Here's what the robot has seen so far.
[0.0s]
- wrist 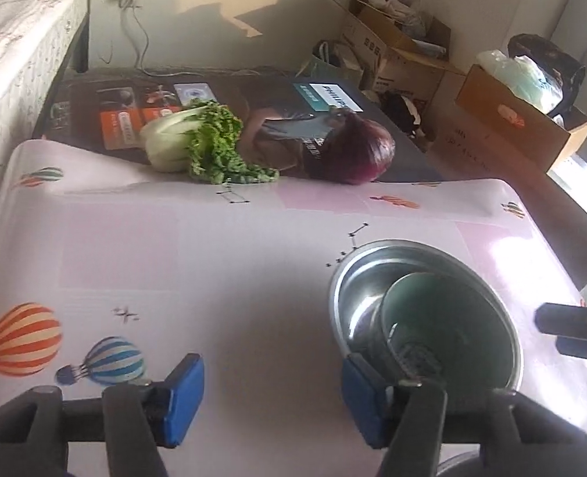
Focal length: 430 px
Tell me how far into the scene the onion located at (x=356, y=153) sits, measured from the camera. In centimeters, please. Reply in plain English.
Along the camera's viewing axis, the onion located at (x=356, y=153) is 53.8 cm out.
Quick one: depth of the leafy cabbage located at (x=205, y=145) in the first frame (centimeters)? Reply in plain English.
The depth of the leafy cabbage located at (x=205, y=145) in the first frame is 47.8 cm.
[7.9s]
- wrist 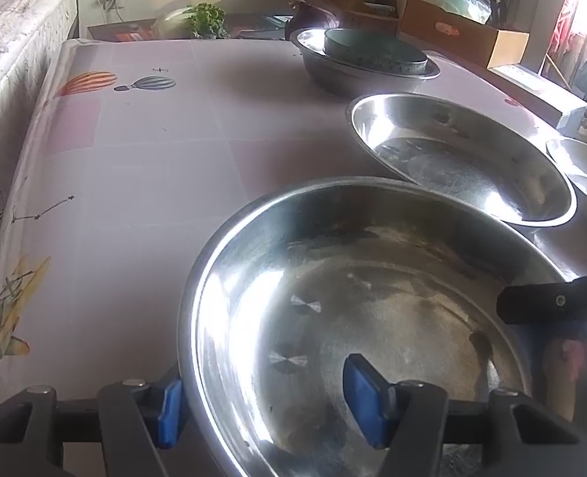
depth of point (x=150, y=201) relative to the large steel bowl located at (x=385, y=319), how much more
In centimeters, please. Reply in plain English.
The distance from the camera to point (x=150, y=201) minus the distance to the large steel bowl located at (x=385, y=319) comes out to 6.5 cm.
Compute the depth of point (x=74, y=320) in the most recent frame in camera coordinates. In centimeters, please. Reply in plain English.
Point (x=74, y=320) in the most recent frame appears at a camera distance of 18.5 cm.
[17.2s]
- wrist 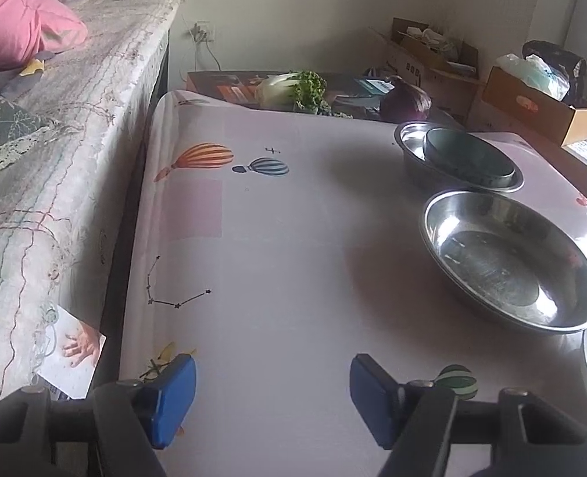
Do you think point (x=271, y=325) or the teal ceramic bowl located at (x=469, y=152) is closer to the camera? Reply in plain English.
Of the two, point (x=271, y=325) and the teal ceramic bowl located at (x=469, y=152), the one nearest the camera is point (x=271, y=325).
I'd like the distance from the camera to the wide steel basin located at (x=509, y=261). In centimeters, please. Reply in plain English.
The estimated depth of the wide steel basin located at (x=509, y=261) from the camera is 40.6 cm.
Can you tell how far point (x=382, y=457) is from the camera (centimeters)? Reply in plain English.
Along the camera's viewing axis, point (x=382, y=457) is 23.3 cm out.
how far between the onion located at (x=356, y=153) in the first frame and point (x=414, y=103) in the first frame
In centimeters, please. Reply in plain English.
Measured point to point, the onion located at (x=356, y=153) in the first frame and point (x=414, y=103) in the first frame are 123.0 cm apart.
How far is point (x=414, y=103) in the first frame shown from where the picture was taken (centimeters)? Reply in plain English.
The z-distance from the camera to point (x=414, y=103) in the first frame shown is 162.0 cm.
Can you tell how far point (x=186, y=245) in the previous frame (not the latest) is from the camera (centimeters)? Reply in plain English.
The camera is separated from point (x=186, y=245) in the previous frame (not the latest) by 23.6 cm.
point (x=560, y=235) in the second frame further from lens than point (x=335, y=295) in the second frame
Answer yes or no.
yes
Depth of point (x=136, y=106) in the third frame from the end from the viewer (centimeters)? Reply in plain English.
The camera depth at point (x=136, y=106) in the third frame from the end is 60.7 cm.
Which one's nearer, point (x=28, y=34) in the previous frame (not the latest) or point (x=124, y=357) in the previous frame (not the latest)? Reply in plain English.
Comparing point (x=28, y=34) in the previous frame (not the latest) with point (x=124, y=357) in the previous frame (not the latest), the nearer to the camera is point (x=124, y=357) in the previous frame (not the latest).
